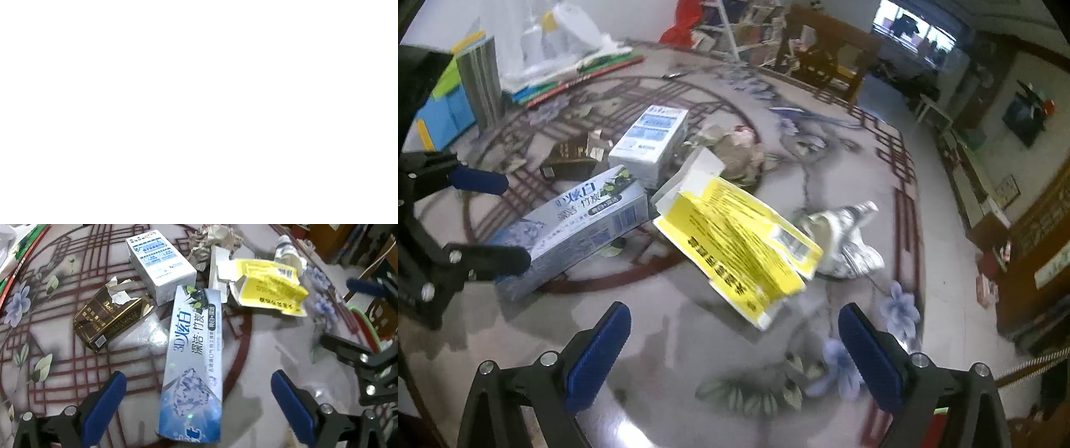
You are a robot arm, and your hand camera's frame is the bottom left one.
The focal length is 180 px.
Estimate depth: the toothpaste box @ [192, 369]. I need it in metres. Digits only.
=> 0.140
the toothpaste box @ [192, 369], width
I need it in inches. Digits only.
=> 1.8
